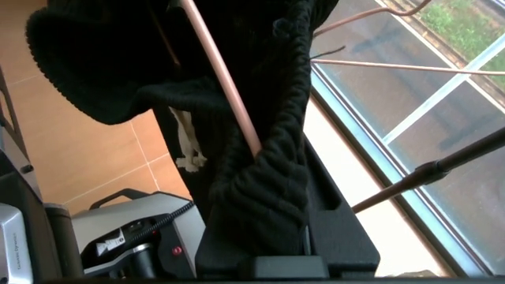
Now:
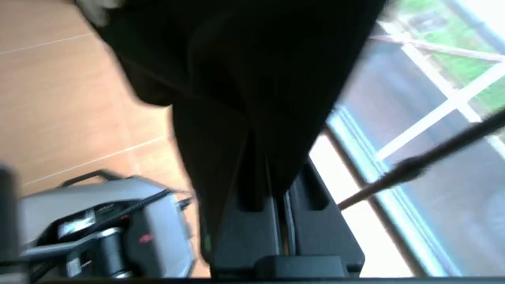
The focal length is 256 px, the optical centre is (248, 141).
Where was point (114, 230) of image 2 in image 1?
[145, 246]
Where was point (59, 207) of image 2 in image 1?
[93, 228]
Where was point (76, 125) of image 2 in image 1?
[95, 145]
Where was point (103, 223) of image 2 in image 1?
[135, 240]
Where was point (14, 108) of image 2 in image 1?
[35, 135]
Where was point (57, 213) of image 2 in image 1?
[92, 234]
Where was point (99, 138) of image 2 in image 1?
[117, 156]
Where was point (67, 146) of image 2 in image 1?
[89, 167]
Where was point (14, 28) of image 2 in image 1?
[24, 56]
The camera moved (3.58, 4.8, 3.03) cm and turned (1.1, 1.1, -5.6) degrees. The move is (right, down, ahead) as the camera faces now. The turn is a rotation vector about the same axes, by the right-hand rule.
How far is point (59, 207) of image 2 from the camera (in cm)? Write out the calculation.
Same point in image 1: (93, 228)
Lens distortion: small
Without the rotation = (93, 228) rotated by (-1.1, -1.1, 5.6) degrees = (77, 218)
Disparity in x = 77 − 59 = 18 px
Pixels from centre = 77 − 248 = -171 px
Depth = (focal length × move right − pixels from centre × move ahead) / disparity = (256 × 3.58 − (-171) × 3.03) / 18 = (916.48 − (-518.13)) / 18 = 1434.61 / 18 = 79.7 cm
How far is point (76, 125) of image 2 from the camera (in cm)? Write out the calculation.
Same point in image 1: (95, 145)
Lens distortion: small
Without the rotation = (95, 145) rotated by (-1.1, -1.1, 5.6) degrees = (88, 135)
Disparity in x = 88 − 76 = 12 px
Pixels from centre = 88 − 248 = -160 px
Depth = (focal length × move right − pixels from centre × move ahead) / disparity = (256 × 3.58 − (-160) × 3.03) / 12 = (916.48 − (-484.8)) / 12 = 1401.28 / 12 = 116.8 cm
